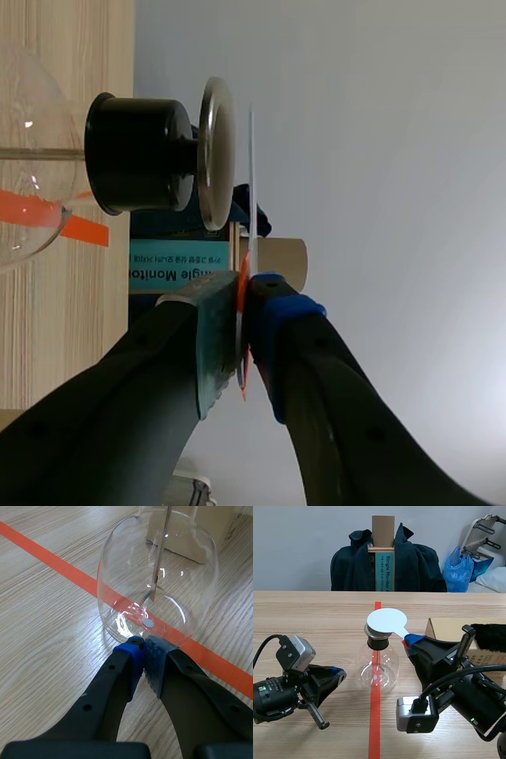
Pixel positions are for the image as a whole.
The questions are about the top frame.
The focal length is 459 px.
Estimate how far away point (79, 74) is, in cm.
37.7
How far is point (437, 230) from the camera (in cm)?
111.6
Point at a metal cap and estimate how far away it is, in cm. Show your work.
Position in the image: (213, 153)
Edges: (216, 77), (216, 230)
Size in pixels = 230 − 77 = 153 px
Physical size ≈ 4.7 cm
Distance from the camera = focal length × physical size ÷ size in pixels = 459 × 4.7 ÷ 153 = 14.1 cm
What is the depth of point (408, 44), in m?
0.822
